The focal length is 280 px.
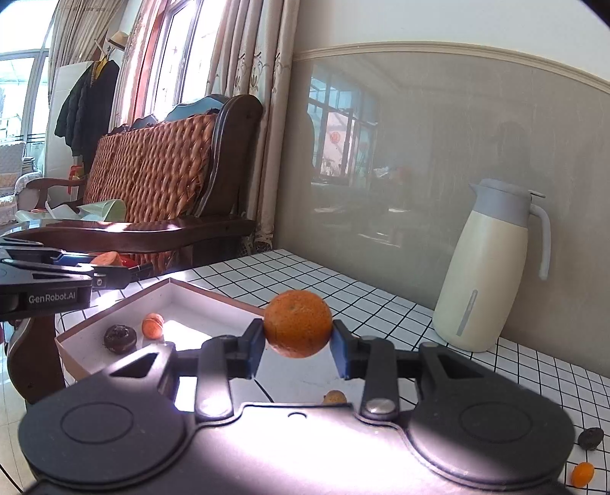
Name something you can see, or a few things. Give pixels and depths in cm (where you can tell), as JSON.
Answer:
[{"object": "jug", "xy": [491, 266], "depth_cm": 34.7}, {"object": "checked table", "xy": [534, 366]}, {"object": "white tray", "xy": [198, 299], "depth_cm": 38.8}]

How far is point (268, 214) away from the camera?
76.3 cm

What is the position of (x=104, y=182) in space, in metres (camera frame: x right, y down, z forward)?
(-1.065, -0.421, 1.263)

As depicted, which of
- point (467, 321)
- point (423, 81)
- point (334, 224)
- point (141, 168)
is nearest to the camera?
point (467, 321)

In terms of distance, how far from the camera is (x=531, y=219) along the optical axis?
15.48 inches

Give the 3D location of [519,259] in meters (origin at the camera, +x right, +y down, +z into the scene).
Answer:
(0.335, 0.002, 0.334)

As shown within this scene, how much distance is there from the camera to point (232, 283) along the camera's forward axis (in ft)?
1.713

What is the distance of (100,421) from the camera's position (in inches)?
1.66

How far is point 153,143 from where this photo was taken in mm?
880

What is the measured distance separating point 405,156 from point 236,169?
417 mm

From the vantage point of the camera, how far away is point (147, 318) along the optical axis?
320 millimetres

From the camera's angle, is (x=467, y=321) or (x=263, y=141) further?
(x=263, y=141)

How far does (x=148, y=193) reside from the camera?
818mm

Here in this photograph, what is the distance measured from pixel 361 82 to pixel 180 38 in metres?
1.614

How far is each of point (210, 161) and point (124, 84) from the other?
5.131 ft

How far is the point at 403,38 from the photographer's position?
1.556 feet

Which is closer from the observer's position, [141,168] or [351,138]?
[351,138]

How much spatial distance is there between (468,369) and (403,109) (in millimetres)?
592
